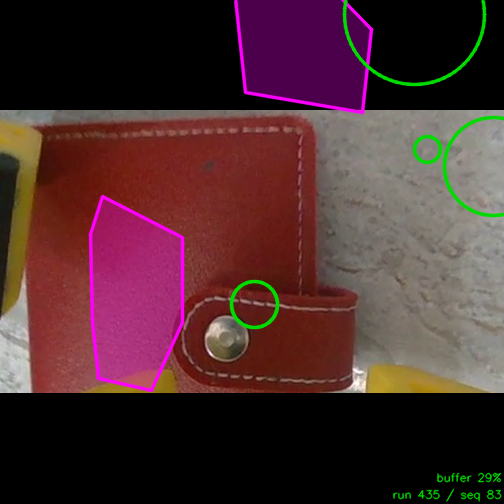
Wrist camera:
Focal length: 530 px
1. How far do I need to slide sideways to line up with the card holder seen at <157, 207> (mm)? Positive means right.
-26
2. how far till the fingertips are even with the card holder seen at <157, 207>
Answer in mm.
40
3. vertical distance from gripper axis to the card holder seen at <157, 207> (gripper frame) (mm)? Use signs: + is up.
17
